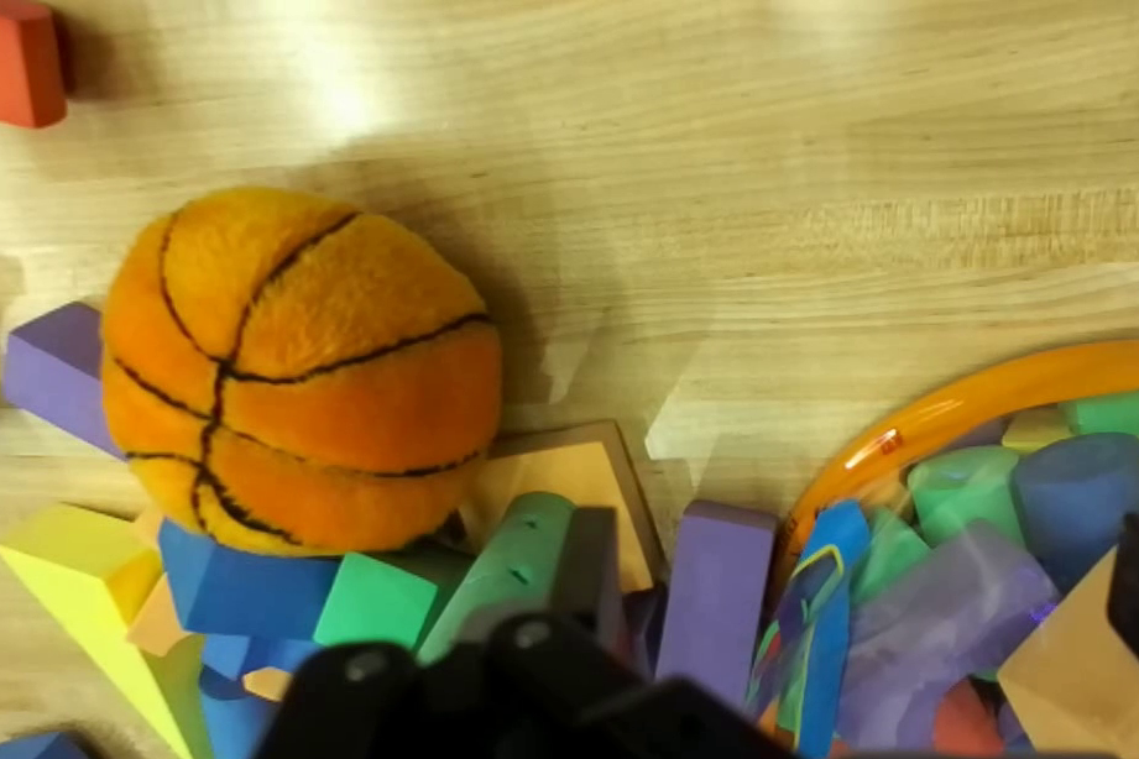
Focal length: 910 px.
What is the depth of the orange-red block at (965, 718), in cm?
27.9
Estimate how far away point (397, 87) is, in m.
0.334
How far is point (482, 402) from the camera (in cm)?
33.9
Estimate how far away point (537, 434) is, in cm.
39.6
